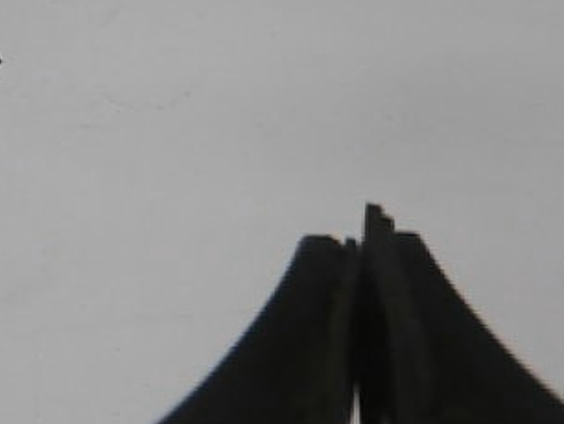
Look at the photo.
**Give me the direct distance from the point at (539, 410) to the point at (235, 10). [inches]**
Straight line: 14.1 in.

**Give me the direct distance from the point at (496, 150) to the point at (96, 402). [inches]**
Straight line: 7.3 in.

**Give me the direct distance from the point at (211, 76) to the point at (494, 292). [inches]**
Straight line: 6.0 in.

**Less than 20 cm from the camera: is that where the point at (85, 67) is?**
no

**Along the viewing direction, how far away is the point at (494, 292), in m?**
That's 0.347 m.

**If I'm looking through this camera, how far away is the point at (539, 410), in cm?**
Around 8.0 cm.

